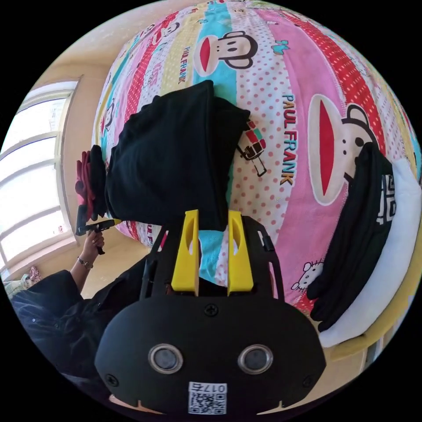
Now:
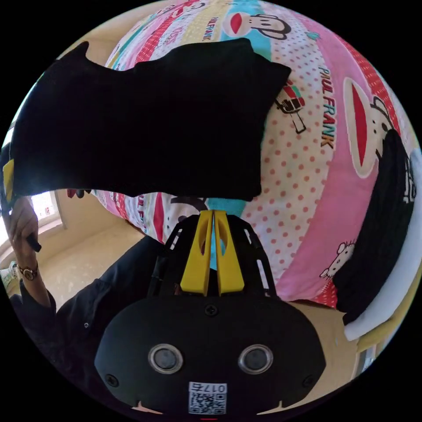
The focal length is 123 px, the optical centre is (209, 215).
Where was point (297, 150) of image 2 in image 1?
[259, 191]
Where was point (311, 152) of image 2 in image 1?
[271, 191]
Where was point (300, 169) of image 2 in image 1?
[263, 206]
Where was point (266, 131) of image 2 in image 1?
[233, 178]
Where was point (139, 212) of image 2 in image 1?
[149, 237]
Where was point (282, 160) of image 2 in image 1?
[248, 200]
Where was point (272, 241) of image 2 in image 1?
hidden
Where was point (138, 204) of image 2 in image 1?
[147, 231]
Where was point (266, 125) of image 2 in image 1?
[232, 174]
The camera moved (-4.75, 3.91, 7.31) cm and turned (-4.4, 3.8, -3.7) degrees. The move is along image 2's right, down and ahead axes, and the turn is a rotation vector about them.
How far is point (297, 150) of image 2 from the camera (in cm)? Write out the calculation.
Same point in image 1: (259, 191)
Lens distortion: too large to triangulate
Depth ≈ 13.4 cm
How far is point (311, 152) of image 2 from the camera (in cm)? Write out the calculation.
Same point in image 1: (271, 191)
Lens distortion: too large to triangulate
Depth ≈ 12.5 cm
